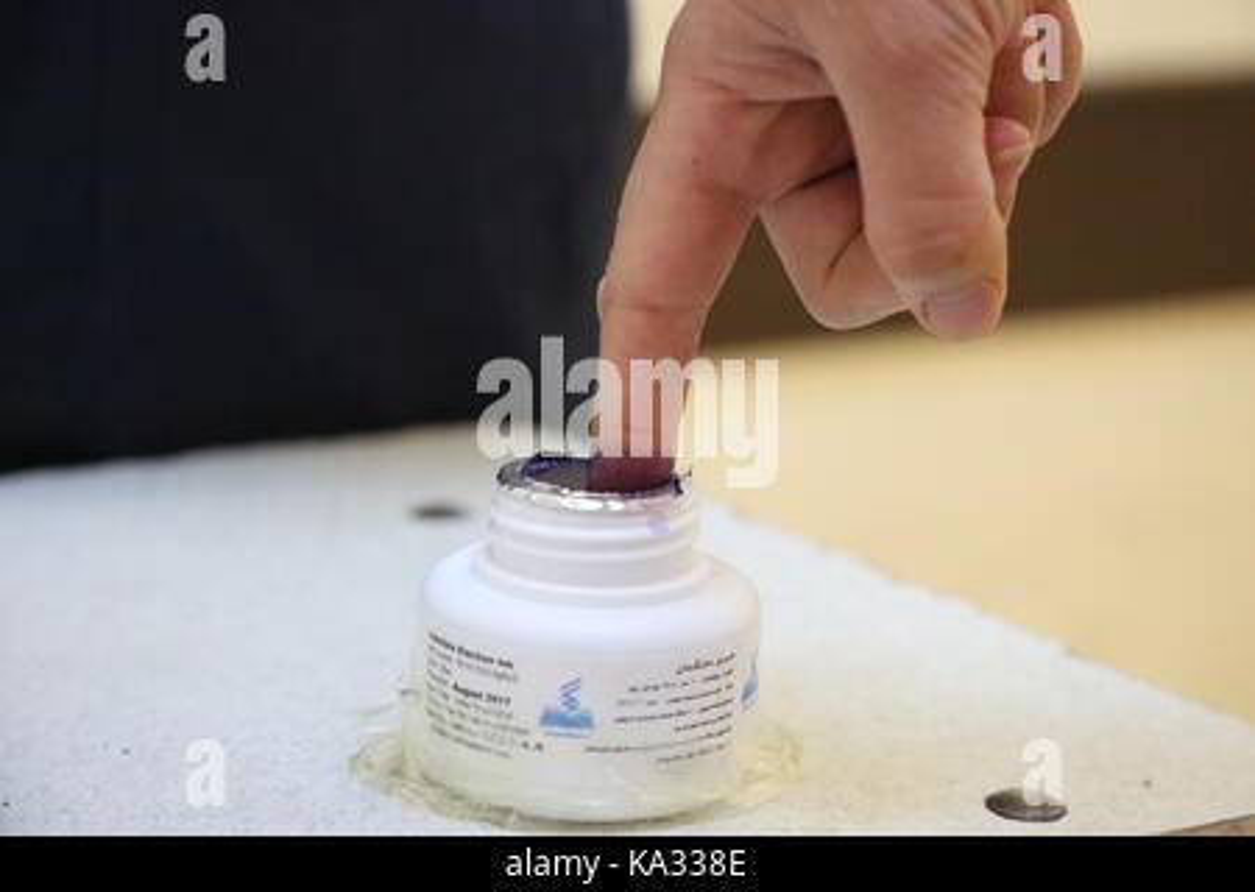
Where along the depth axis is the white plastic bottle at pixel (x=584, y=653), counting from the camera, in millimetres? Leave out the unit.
522

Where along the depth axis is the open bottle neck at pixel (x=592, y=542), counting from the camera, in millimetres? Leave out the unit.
529

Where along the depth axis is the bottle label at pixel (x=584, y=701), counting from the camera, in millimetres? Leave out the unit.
524

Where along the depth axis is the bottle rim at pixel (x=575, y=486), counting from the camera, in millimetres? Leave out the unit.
545

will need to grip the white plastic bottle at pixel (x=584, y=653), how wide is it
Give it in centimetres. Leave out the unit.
6.2

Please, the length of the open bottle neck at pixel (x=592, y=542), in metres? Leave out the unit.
0.037

